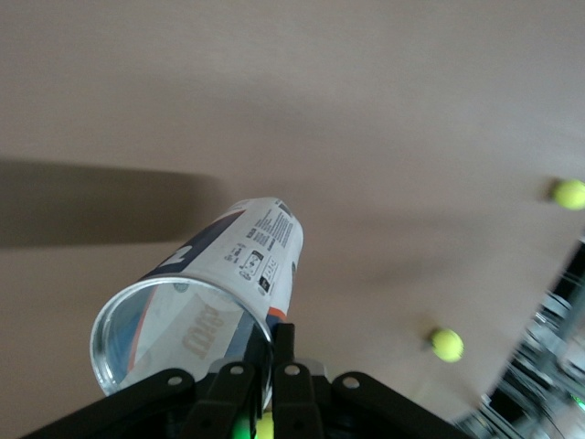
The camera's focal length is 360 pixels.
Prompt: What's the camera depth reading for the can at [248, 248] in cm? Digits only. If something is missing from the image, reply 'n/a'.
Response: 18.0

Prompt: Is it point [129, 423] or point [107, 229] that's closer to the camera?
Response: point [129, 423]

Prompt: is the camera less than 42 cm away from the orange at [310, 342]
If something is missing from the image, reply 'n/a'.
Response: n/a

